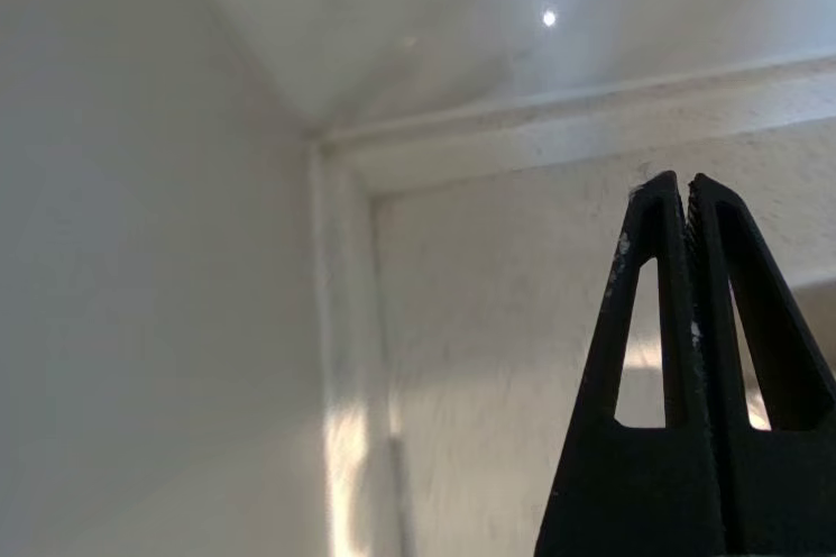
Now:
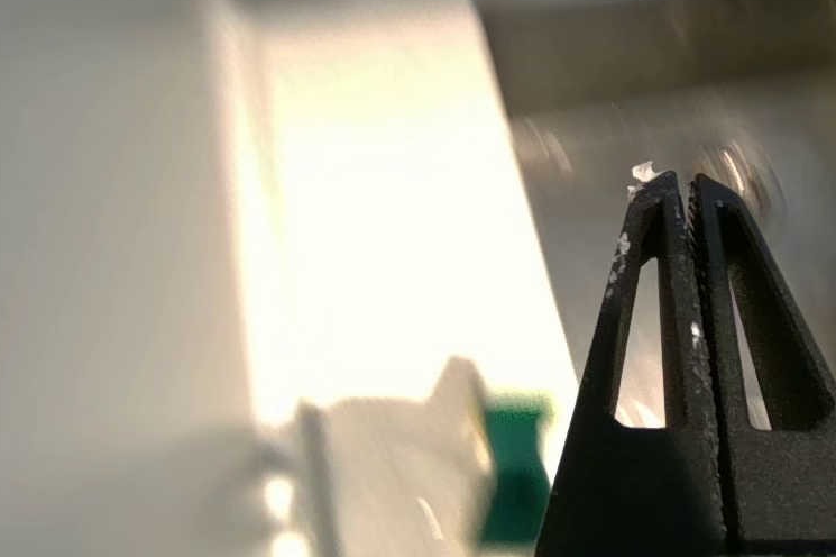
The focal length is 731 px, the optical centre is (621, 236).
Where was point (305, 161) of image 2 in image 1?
out of view
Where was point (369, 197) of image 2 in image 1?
out of view
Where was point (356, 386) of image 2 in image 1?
out of view
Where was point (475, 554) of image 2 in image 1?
out of view
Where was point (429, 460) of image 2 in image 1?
out of view
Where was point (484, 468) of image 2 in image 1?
out of view
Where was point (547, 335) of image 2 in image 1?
out of view
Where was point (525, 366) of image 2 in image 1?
out of view
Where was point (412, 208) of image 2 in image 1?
out of view
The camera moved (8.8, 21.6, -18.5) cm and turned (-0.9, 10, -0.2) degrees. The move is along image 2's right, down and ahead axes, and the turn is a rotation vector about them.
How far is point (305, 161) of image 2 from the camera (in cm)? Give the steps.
In image 1: out of view, so can't triangulate
Estimated depth ≈ 45.3 cm
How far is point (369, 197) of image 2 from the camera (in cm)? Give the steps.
In image 1: out of view, so can't triangulate
Estimated depth ≈ 45.4 cm
